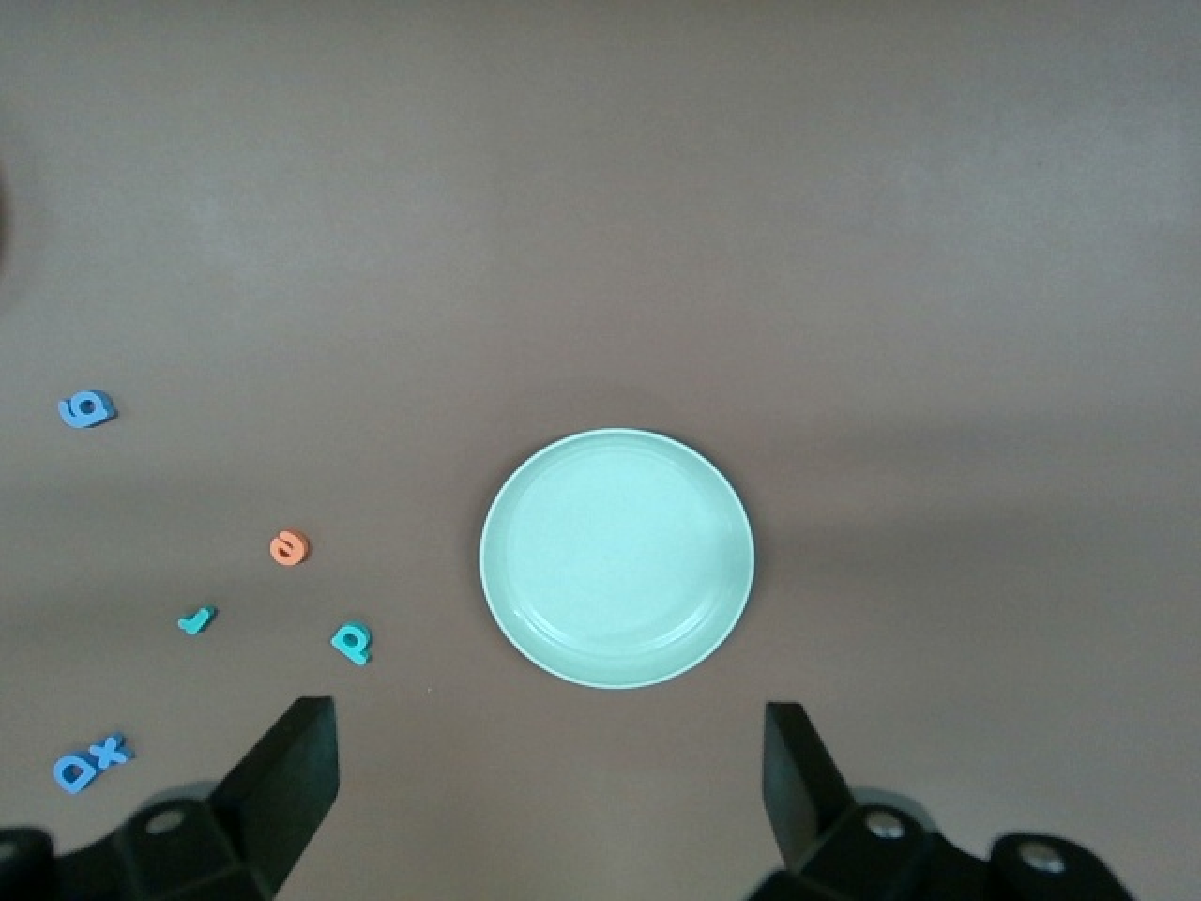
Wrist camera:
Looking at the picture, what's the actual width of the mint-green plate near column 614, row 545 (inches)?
About 7.8 in.
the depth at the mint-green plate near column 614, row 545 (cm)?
Maybe 54.6 cm.
